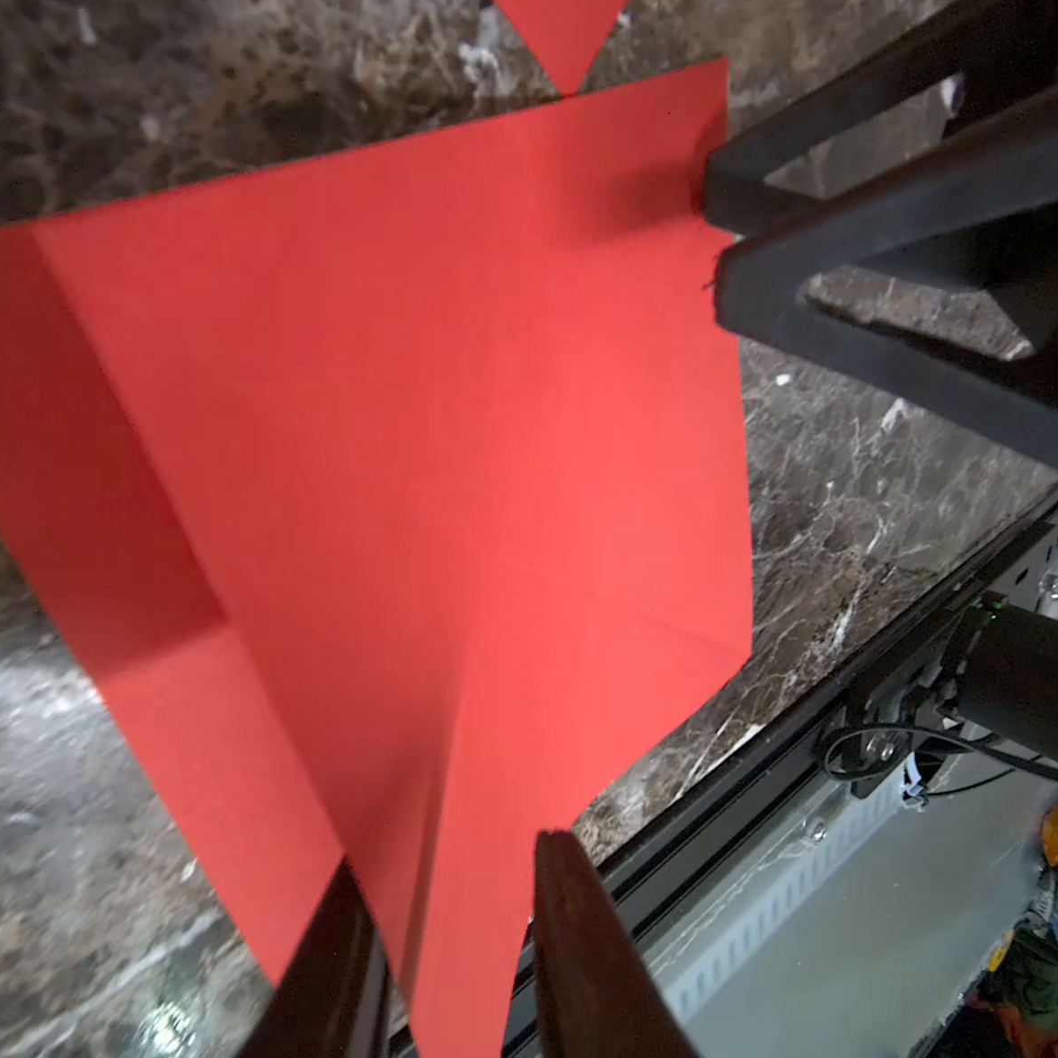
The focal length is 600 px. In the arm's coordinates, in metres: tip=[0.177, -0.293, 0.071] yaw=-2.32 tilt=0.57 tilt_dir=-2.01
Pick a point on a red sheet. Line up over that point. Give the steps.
Red sheet: pixel (562, 15)
Going straight down, the gripper lands at: (333, 677)
Error right in the image: about 0.059 m
Error up in the image: about 0.134 m
Image right, in the arm's axes = (cos(yaw), sin(yaw)) = (cos(-2.32), sin(-2.32)) = (-0.681, -0.732)
Image up, in the arm's axes = (-sin(yaw), cos(yaw)) = (0.732, -0.681)
Move = error right * image right + error up * image up = 0.059 * (-0.681, -0.732) + 0.134 * (0.732, -0.681) = (0.058, -0.134) m
Goal = tip + move = (0.177, -0.293) + (0.058, -0.134) = (0.235, -0.427) m
Distance to move = sqrt(0.058^2 + (-0.134)^2) = 0.146 m
Lined up before the move (within 0.02 m)? 0.146 >= 0.02, so no
